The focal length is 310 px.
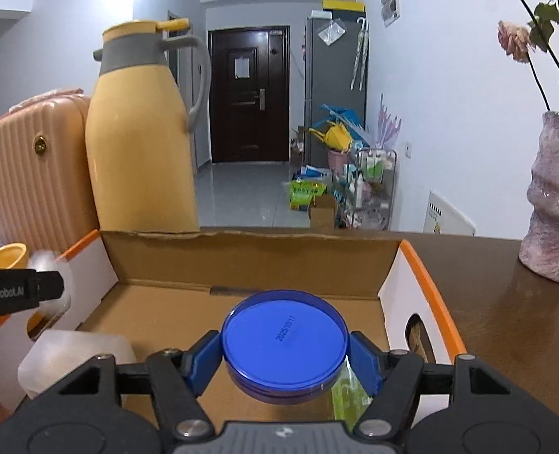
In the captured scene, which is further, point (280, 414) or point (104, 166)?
point (104, 166)

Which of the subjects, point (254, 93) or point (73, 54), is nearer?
point (73, 54)

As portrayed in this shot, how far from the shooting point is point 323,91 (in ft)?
8.519

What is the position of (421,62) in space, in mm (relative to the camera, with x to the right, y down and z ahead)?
(714, -869, 1317)

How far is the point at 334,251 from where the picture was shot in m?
0.285

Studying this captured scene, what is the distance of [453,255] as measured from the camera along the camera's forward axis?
391 millimetres

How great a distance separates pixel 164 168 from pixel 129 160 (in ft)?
0.142

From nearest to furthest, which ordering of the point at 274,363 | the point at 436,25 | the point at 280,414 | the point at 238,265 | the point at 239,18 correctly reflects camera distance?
the point at 274,363
the point at 280,414
the point at 238,265
the point at 436,25
the point at 239,18

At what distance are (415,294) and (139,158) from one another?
313 millimetres

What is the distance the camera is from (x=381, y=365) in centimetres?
9.0

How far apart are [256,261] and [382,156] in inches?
64.23

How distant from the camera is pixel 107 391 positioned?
6.2cm

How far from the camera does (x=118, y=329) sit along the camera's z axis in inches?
10.08

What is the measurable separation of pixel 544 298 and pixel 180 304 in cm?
44.4

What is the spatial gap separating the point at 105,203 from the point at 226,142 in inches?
169.05

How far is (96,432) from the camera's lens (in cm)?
4.4

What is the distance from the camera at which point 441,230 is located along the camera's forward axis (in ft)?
3.760

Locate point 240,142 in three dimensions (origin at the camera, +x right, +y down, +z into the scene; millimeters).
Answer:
(-569, -1237, 4409)

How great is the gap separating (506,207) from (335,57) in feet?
7.419

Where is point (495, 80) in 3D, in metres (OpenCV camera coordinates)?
(0.679, -0.498, 0.739)

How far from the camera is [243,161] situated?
4519 mm

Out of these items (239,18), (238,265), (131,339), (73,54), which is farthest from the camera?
(239,18)

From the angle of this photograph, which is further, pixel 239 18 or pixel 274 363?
pixel 239 18
